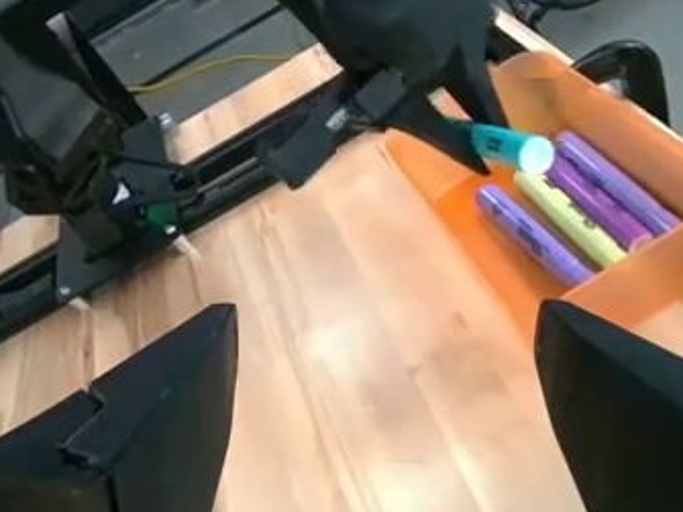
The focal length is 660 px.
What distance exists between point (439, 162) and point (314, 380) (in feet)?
0.588

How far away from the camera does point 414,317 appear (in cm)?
43.1

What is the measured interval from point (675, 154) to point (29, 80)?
0.438 meters

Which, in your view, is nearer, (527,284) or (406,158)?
(527,284)

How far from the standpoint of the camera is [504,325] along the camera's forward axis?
40.1 cm

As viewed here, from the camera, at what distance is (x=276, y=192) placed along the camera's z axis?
0.574 metres

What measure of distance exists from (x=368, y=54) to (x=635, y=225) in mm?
194

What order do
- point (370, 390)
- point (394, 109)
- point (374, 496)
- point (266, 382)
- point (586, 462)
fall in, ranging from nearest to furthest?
1. point (586, 462)
2. point (394, 109)
3. point (374, 496)
4. point (370, 390)
5. point (266, 382)

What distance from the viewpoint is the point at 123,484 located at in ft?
0.206

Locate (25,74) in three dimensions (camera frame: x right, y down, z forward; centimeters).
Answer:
(-23.5, -13.5, 47.9)

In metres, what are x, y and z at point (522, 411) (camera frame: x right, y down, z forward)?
(0.097, 0.083, 0.363)

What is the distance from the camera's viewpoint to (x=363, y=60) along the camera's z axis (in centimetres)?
30.4

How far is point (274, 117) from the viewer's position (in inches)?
24.39

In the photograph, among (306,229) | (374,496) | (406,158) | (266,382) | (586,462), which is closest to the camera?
(586,462)

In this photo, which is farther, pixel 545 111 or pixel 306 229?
pixel 306 229

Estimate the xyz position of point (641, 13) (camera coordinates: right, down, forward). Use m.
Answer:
(0.828, -0.671, 1.794)

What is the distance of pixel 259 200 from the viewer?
57.5 cm

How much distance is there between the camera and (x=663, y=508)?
75mm

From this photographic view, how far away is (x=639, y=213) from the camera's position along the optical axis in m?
0.387

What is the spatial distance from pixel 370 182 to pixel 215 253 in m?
0.143

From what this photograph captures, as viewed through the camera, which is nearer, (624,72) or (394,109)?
(394,109)

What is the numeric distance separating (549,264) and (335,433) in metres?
0.163

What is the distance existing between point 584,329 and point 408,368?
0.322 metres
